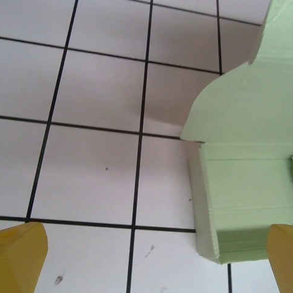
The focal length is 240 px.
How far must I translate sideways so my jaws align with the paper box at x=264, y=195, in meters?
From here, 0.125 m right.

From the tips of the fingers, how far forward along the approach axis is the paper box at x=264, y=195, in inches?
About 6.0 in along the axis.

